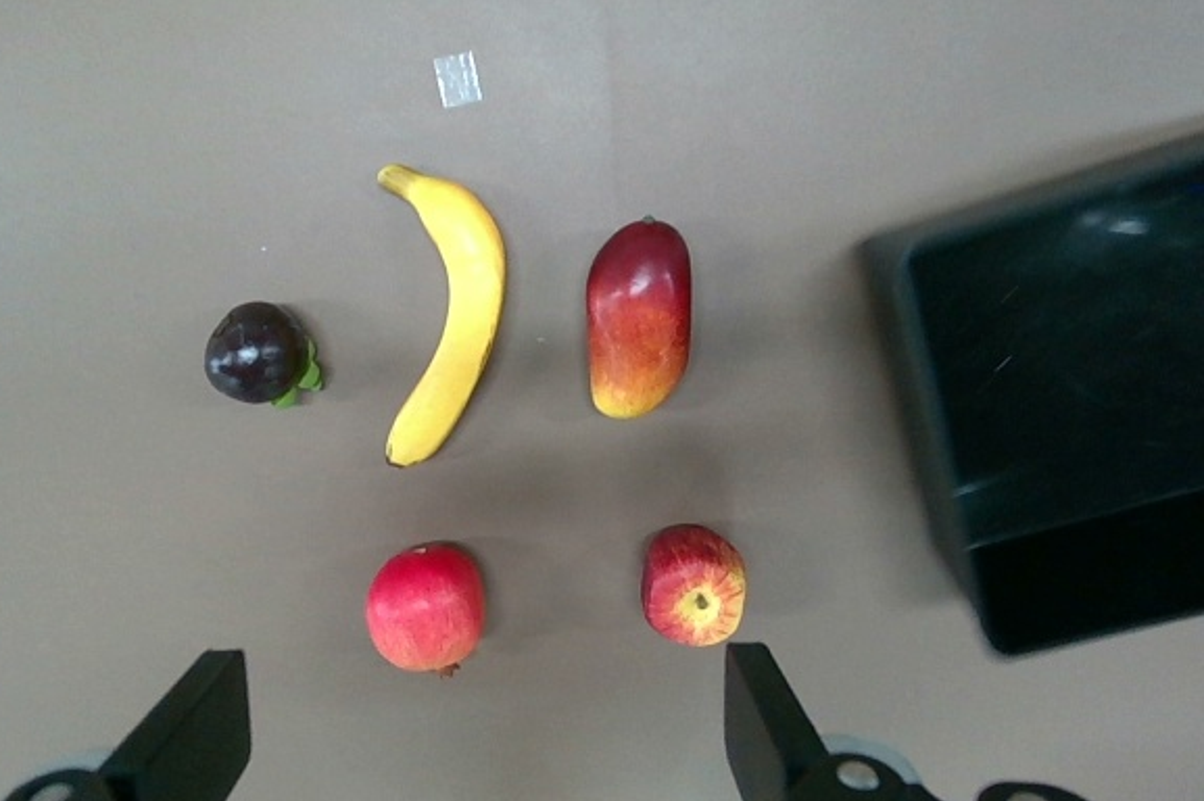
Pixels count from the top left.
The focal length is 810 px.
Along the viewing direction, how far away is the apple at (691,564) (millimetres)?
about 497 millimetres
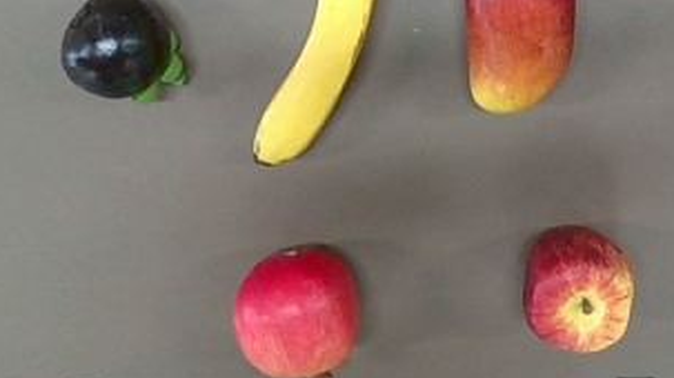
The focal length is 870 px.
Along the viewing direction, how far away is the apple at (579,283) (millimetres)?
about 500 millimetres
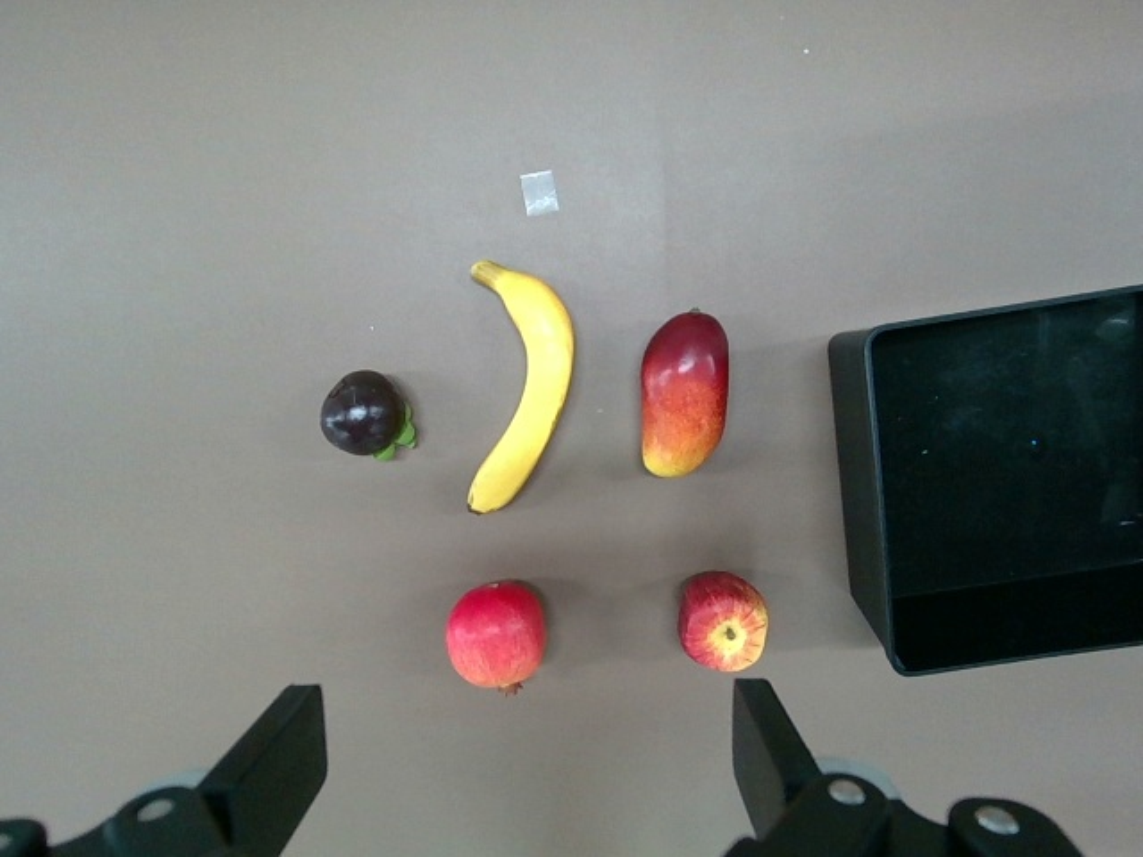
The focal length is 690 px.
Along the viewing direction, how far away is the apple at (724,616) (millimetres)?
about 503 millimetres
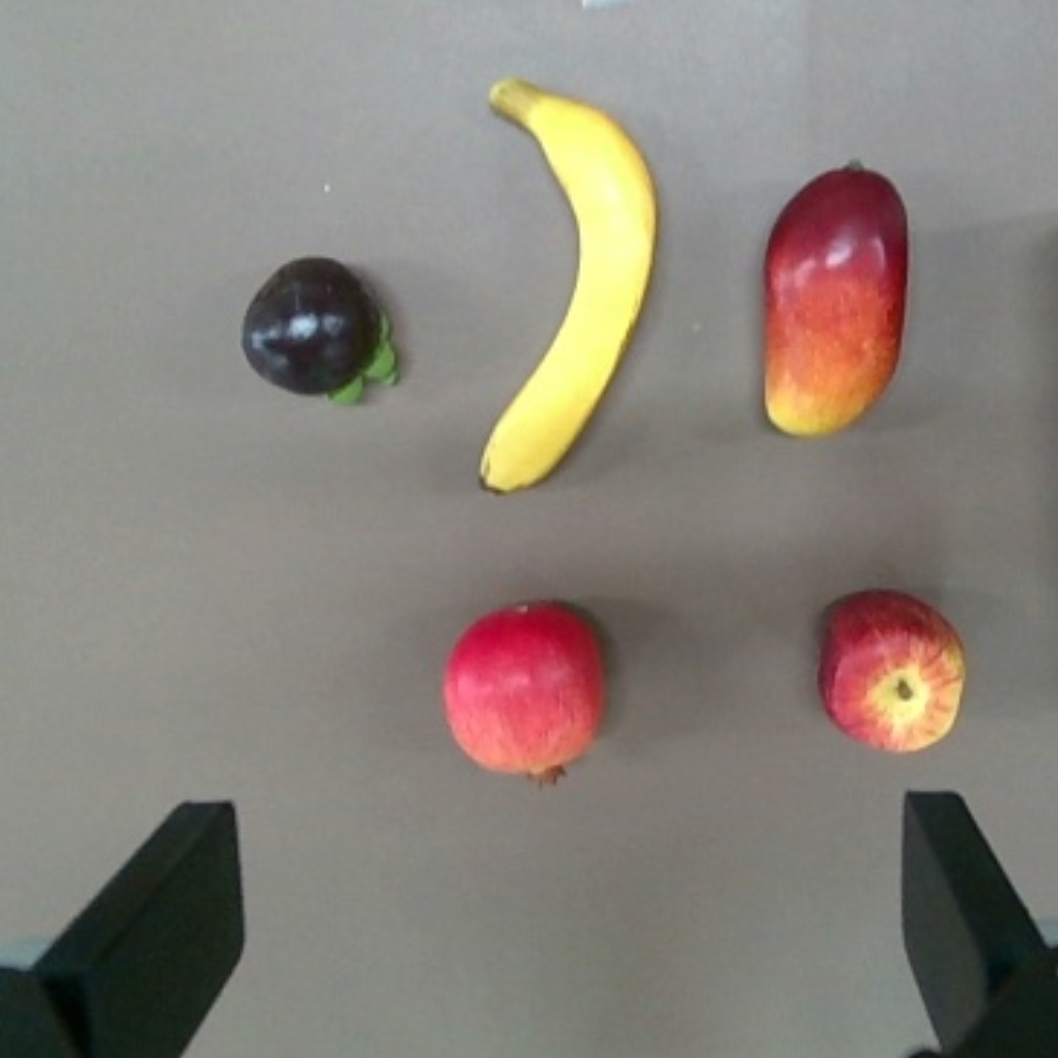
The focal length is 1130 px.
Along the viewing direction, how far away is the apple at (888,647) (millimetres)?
about 506 millimetres
